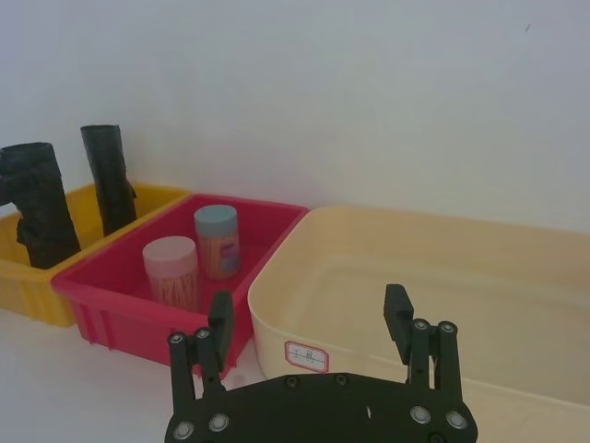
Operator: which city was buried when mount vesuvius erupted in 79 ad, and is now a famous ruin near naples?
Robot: it was pompeii, though herculaneum nearby was buried too.
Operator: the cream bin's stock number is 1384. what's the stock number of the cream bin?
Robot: 1384
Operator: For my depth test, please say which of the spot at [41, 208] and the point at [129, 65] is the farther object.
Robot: The point at [129, 65].
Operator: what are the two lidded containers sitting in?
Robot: the red bin
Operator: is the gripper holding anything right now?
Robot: no, the gripper's fingers are open and empty.
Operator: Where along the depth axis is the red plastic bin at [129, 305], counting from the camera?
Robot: 296 millimetres.
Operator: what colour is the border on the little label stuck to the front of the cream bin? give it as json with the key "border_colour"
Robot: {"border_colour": "red"}
